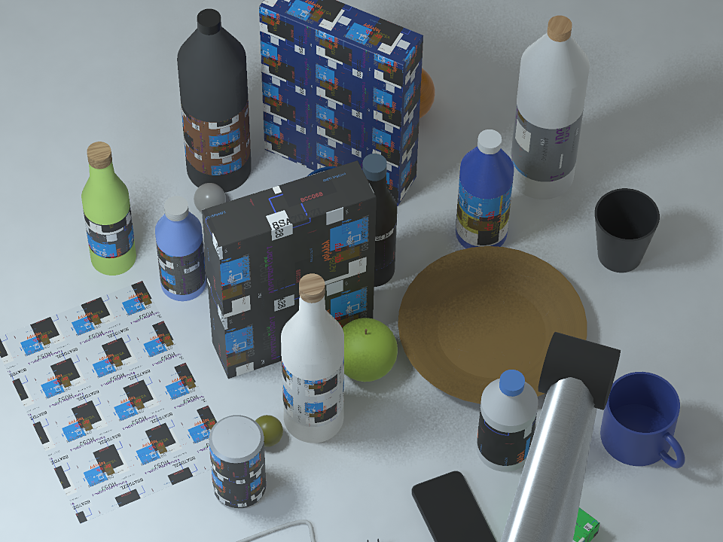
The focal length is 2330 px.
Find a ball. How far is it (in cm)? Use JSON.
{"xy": [208, 196], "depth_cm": 308.4}
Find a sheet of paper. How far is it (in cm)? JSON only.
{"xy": [111, 400], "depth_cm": 295.2}
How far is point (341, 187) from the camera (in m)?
2.780
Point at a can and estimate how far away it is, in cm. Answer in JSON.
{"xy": [237, 461], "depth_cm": 276.9}
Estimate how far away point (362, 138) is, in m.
3.045
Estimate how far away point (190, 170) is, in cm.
312.8
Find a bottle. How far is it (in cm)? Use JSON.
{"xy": [107, 214], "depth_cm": 294.7}
